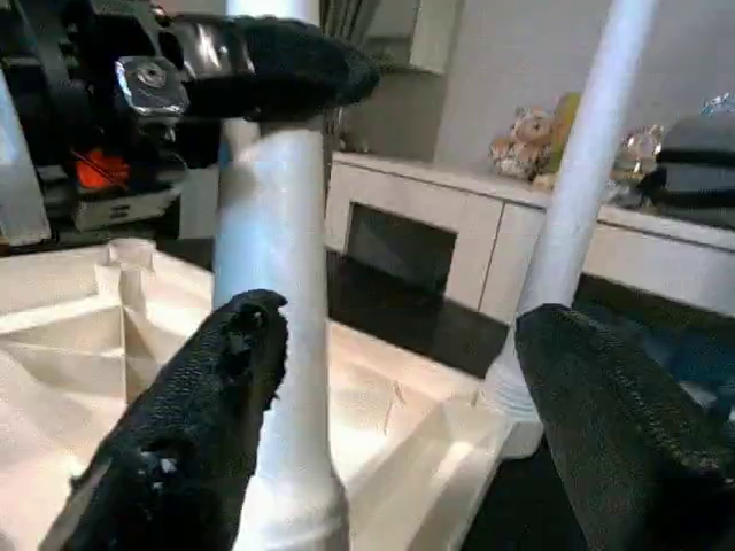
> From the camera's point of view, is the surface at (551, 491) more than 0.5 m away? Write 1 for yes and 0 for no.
0
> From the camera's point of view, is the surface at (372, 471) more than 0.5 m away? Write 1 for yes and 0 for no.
0
